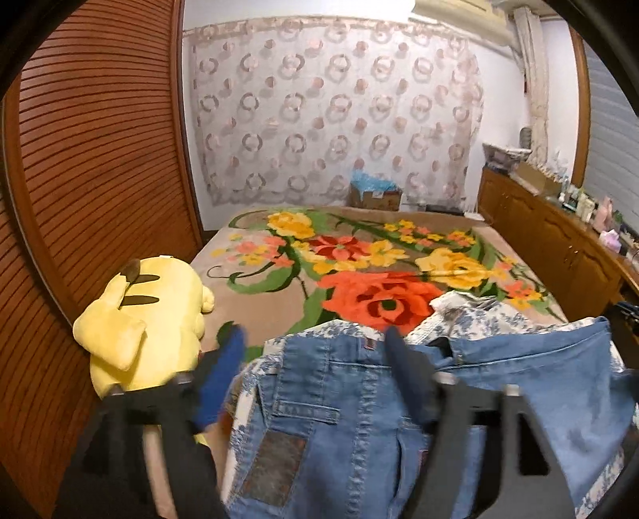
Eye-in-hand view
[INFO] the spot at pixel <127, 278> depth value: 40.3 cm
[INFO] the spot at pixel <378, 387> compared to the spot at pixel <175, 337>, nearer: the spot at pixel <378, 387>
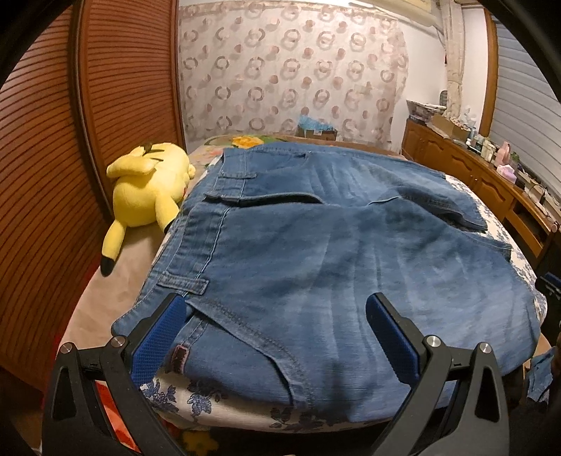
[INFO] the spot at pixel <159, 300> depth value: 16.8 cm
[INFO] the spot at pixel <378, 407> compared to the spot at pixel <152, 75>, nearer: the spot at pixel <378, 407>
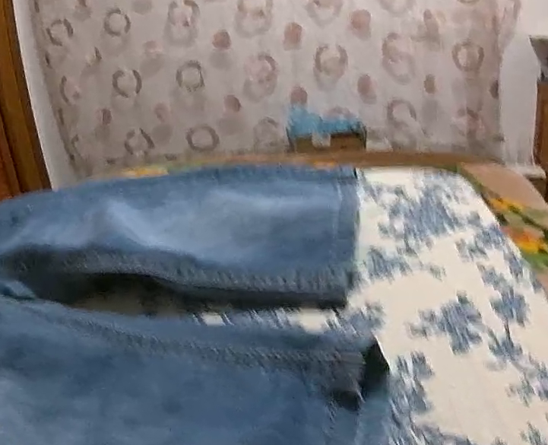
[INFO] the spot at pixel <150, 154> depth value: 222.7 cm
[INFO] the spot at pixel <130, 121> compared to the spot at pixel <516, 182>, nearer: the spot at pixel <516, 182>
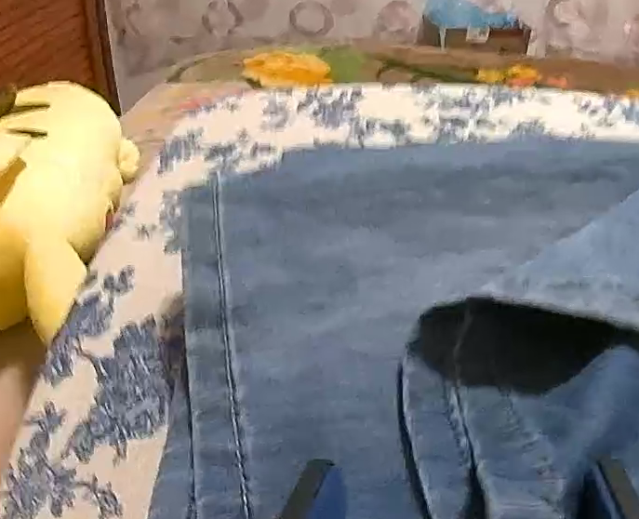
[INFO] the spot at pixel <390, 71> depth value: 124.3 cm
[INFO] the spot at pixel <376, 206> compared to the spot at pixel <310, 99>, nearer: the spot at pixel <376, 206>
